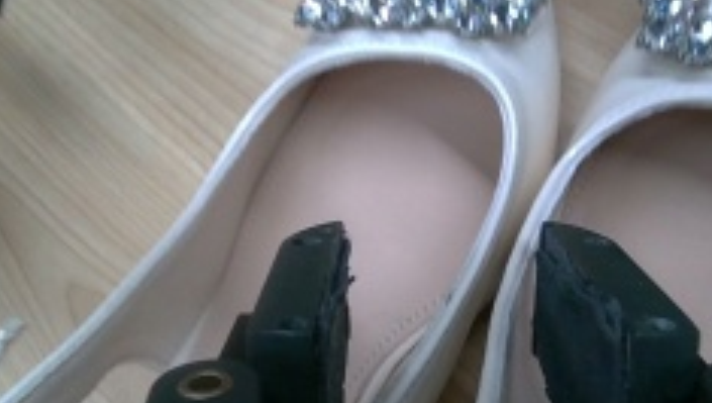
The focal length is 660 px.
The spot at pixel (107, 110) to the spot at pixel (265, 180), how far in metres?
0.080 metres
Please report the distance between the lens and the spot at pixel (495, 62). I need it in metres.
0.134 metres
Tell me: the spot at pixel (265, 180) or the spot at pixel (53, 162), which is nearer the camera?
the spot at pixel (265, 180)
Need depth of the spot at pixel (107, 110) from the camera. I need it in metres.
0.225 metres
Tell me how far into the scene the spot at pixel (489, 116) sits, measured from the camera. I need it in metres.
0.164 metres
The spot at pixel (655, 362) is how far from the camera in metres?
0.070 metres
